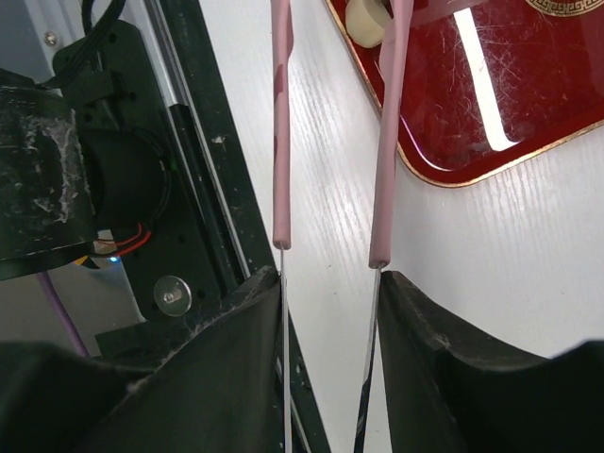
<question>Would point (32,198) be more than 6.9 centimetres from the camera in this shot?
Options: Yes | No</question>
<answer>Yes</answer>
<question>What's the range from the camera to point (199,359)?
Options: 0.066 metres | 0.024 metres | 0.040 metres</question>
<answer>0.066 metres</answer>
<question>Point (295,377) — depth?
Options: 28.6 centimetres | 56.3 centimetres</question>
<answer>28.6 centimetres</answer>
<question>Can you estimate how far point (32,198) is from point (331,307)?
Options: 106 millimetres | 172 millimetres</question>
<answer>172 millimetres</answer>
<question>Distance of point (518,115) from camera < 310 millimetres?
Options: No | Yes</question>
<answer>Yes</answer>
